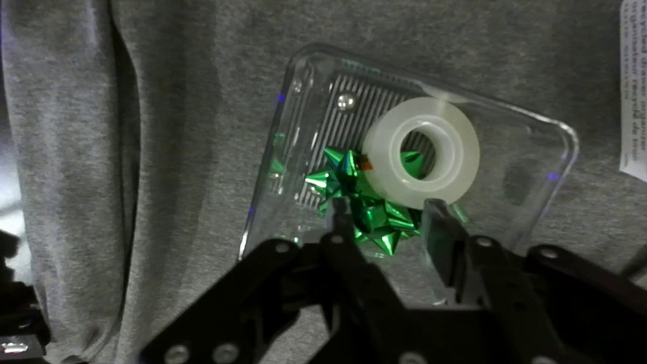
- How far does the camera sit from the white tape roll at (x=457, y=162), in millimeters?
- 182 millimeters.
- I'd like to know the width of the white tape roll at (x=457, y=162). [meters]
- It measures about 0.058 meters.
